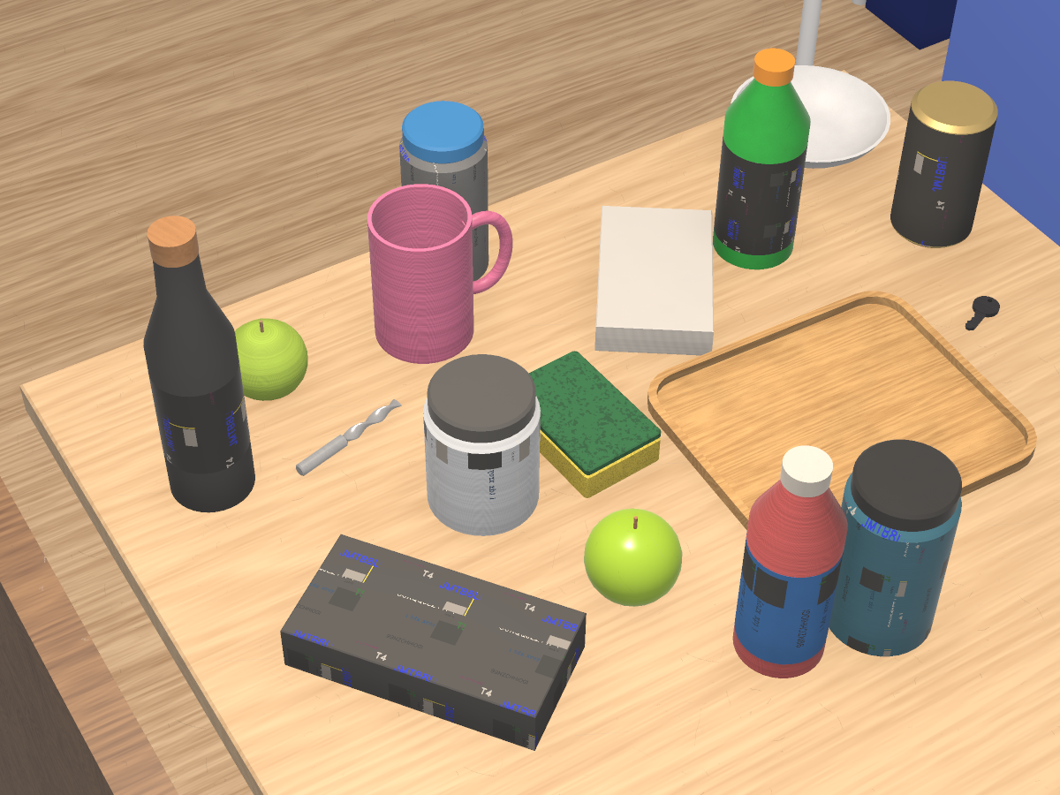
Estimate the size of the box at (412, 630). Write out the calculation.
True size ≈ 17.9 cm
Edge pixels: (304, 593), (566, 684)
Size in pixels = √((566 - 304)² + (684 - 593)²) = 277 px
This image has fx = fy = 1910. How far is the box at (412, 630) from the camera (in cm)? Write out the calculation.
Distance = focal length · true size / size in pixels = 1910 · 17.9 / 277 = 123.4 cm
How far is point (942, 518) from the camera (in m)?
1.15
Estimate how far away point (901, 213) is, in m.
1.52
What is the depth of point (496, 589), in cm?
123.5
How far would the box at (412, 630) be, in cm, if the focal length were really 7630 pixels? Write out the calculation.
Distance = focal length · true size / size in pixels = 7630 · 17.9 / 277 = 493.1 cm
